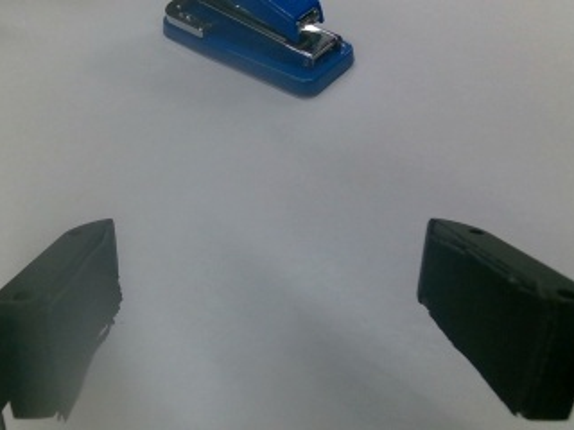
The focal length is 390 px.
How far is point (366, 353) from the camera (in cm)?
13.9
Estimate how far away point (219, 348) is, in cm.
14.6
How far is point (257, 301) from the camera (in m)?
0.15
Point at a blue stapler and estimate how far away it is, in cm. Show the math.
Location: (260, 34)
Edge pixels: (191, 48), (350, 48)
Size in pixels = 350 - 191 = 159 px
Physical size ~ 10.1 cm
Depth = focal length * physical size / size in pixels = 390 * 10.1 / 159 = 24.8 cm
